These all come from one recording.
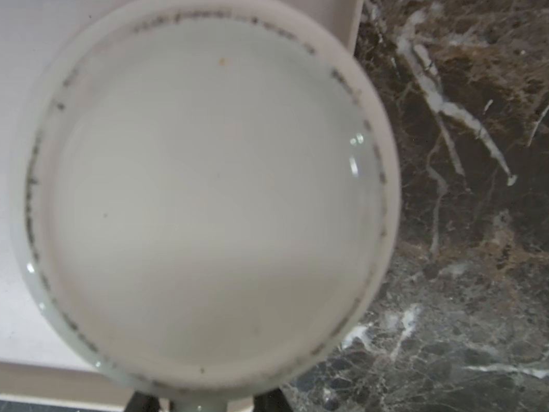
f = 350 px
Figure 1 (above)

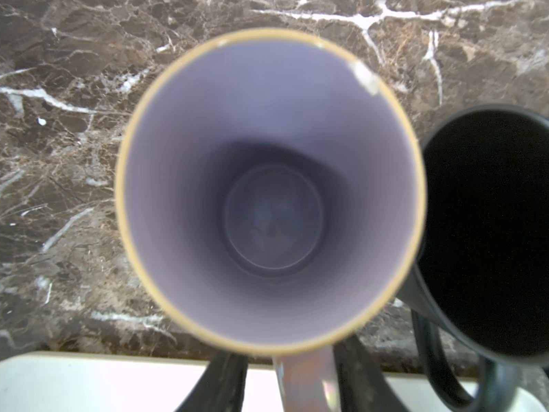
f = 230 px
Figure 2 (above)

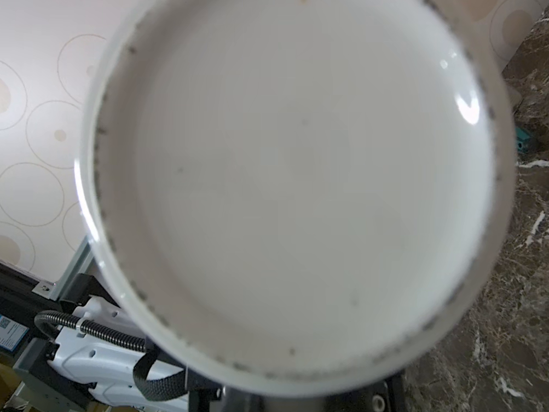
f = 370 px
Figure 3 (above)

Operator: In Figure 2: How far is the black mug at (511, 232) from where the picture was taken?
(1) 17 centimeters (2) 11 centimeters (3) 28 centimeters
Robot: 2
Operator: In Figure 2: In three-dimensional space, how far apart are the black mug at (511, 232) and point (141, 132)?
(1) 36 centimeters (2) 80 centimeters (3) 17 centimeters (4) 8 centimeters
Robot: 3
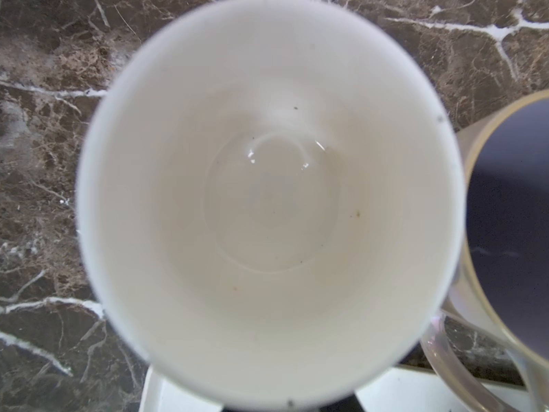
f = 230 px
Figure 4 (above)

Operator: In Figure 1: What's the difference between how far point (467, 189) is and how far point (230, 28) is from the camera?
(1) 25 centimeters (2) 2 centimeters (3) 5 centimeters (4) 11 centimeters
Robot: 4
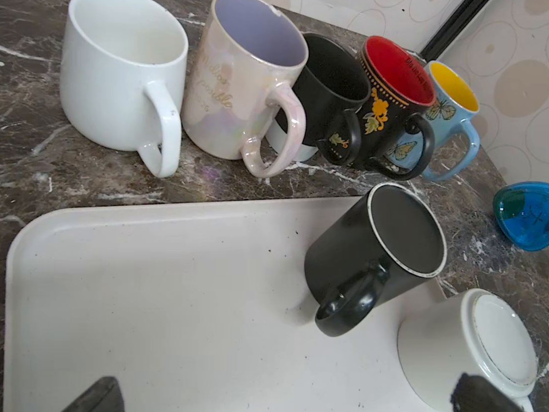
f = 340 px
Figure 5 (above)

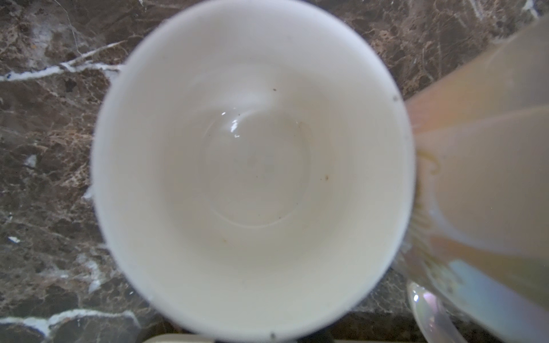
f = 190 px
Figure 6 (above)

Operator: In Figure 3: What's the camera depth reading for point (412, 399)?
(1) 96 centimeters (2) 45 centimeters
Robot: 2
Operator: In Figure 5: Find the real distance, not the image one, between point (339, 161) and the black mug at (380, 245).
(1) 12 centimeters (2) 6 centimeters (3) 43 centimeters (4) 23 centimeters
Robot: 1
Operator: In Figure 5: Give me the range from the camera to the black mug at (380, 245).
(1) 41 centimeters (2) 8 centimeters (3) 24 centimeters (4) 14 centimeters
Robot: 3
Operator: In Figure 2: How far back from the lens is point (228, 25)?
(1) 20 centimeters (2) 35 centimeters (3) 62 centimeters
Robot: 1
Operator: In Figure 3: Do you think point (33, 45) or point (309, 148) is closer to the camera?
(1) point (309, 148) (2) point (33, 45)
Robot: 1
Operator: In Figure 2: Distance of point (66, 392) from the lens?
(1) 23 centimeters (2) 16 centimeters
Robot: 2
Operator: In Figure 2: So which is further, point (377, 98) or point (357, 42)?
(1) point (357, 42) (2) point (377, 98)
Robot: 1
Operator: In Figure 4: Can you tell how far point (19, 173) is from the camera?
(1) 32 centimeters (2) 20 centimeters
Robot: 2
